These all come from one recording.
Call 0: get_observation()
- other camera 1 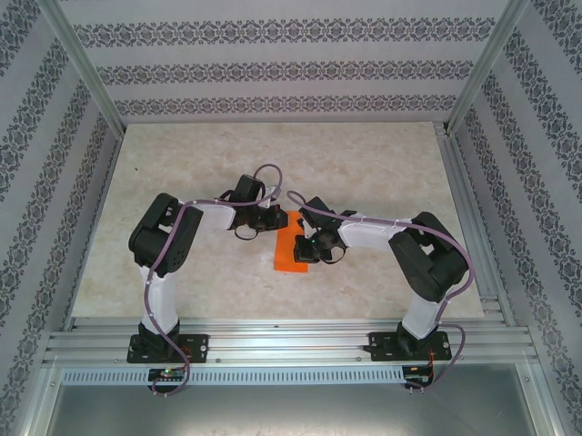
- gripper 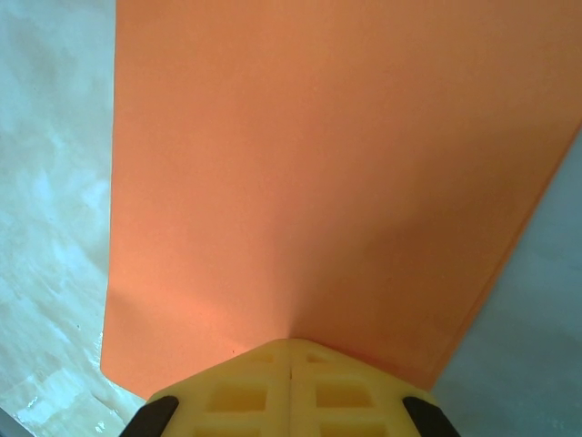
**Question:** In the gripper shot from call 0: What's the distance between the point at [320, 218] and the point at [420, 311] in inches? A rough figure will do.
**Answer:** 1in

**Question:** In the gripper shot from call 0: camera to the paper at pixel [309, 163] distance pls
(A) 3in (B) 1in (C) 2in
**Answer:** (A) 3in

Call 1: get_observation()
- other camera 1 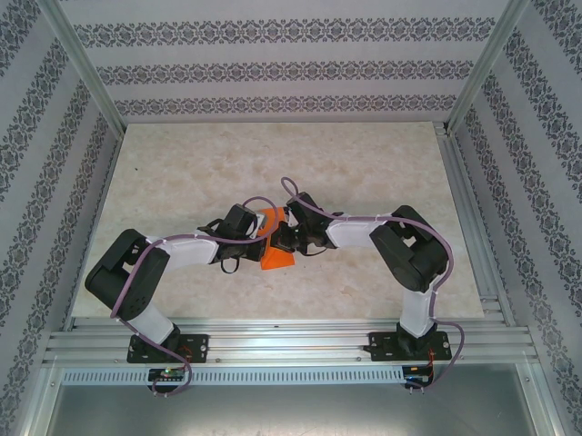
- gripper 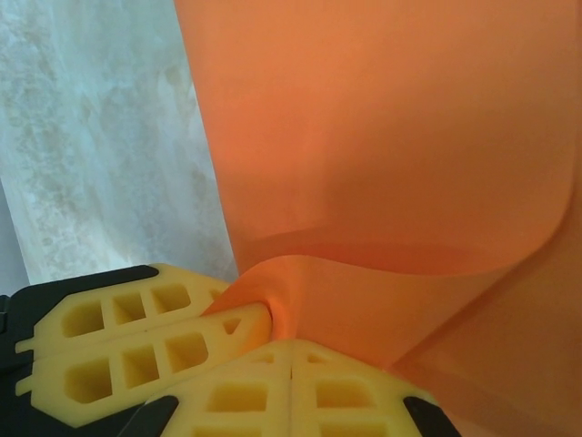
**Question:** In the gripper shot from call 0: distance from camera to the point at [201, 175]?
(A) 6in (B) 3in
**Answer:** (B) 3in

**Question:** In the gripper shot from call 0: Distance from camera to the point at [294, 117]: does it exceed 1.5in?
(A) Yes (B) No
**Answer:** (A) Yes

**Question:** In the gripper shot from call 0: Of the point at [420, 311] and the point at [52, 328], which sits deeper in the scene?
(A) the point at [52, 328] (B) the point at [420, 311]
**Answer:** (A) the point at [52, 328]

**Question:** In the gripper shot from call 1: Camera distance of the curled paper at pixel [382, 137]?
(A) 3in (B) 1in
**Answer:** (A) 3in

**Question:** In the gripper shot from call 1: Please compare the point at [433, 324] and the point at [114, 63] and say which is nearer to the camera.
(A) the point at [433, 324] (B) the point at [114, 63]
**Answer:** (A) the point at [433, 324]

